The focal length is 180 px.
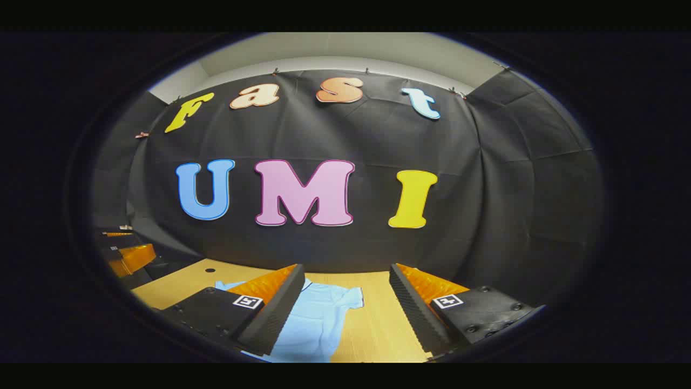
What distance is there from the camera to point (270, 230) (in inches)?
25.08

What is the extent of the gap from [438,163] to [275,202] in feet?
2.267

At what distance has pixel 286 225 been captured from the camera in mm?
636

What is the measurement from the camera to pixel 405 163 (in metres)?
0.637

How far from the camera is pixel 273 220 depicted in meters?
0.621

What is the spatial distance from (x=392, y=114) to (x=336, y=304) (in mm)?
869

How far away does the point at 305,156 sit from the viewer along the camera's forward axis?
60.0 cm

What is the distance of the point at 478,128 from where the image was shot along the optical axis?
2.092ft

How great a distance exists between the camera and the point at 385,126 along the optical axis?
2.011ft

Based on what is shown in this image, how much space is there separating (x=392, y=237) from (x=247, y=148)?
2.380 feet

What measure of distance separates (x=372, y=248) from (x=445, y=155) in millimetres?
557

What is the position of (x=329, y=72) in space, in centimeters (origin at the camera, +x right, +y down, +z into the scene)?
(-7.8, -63.7, 56.7)

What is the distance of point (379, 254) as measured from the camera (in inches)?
27.18

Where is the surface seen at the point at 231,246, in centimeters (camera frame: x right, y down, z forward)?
(-51.9, 24.4, 62.4)

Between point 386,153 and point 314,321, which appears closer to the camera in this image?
point 314,321

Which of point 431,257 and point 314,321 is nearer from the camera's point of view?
point 314,321

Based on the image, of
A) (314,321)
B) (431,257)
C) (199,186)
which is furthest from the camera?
(431,257)

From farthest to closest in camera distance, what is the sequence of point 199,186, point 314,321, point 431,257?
point 431,257 → point 199,186 → point 314,321

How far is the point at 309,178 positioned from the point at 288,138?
0.197 m

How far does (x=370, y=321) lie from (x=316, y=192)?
0.548 metres

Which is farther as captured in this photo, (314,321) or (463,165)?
(463,165)

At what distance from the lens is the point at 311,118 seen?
58.4cm

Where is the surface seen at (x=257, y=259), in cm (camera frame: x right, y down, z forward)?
(-40.0, 30.5, 65.5)
